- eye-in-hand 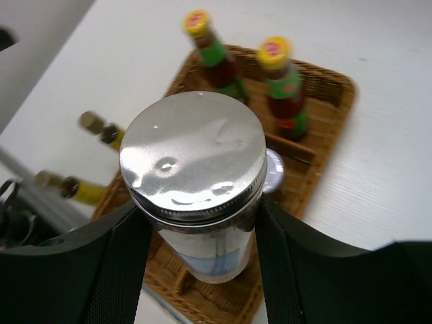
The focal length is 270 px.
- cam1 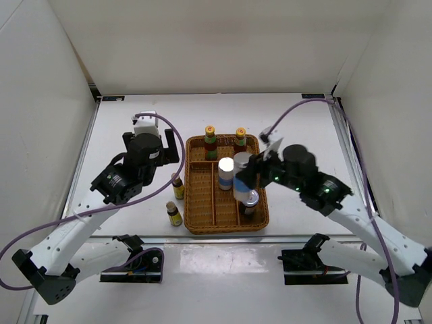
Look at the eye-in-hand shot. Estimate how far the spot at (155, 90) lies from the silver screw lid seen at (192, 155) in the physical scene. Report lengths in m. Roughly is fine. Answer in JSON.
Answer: {"answer_m": 0.50}
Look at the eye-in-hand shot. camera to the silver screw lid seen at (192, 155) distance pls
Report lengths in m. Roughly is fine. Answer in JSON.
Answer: {"answer_m": 0.10}
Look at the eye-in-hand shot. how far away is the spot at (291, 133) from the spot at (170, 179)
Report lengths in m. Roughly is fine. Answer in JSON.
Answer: {"answer_m": 0.33}
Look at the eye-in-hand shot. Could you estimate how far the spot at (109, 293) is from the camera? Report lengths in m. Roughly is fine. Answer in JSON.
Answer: {"answer_m": 0.08}
